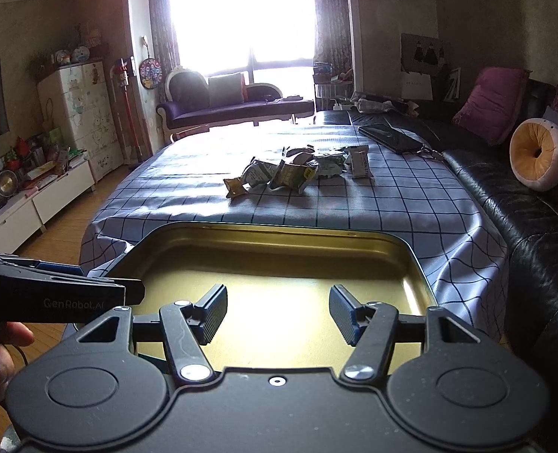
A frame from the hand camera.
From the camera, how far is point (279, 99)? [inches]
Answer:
108
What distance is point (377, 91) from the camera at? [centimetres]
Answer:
206
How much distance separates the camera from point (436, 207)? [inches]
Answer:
14
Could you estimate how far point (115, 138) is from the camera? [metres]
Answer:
2.53
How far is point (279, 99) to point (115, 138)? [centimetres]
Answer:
183
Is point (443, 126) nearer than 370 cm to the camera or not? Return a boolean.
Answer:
true
